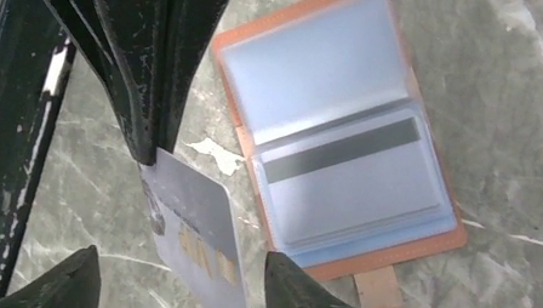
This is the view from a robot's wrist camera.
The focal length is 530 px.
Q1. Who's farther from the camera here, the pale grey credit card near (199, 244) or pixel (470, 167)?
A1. Pixel (470, 167).

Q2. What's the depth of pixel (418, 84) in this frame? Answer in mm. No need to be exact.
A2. 312 mm.

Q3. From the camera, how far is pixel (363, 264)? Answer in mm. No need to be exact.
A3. 298 mm.

